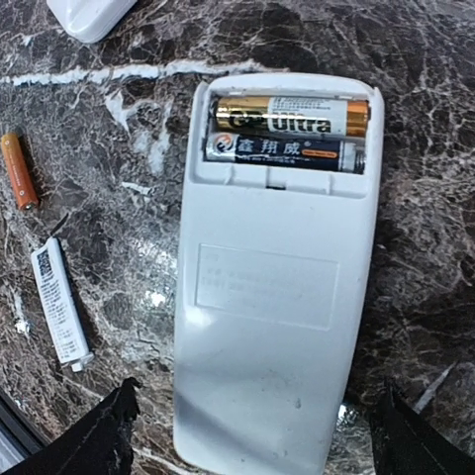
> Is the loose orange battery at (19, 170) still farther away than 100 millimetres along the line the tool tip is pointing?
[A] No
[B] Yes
A
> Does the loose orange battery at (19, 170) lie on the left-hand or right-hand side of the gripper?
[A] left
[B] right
A
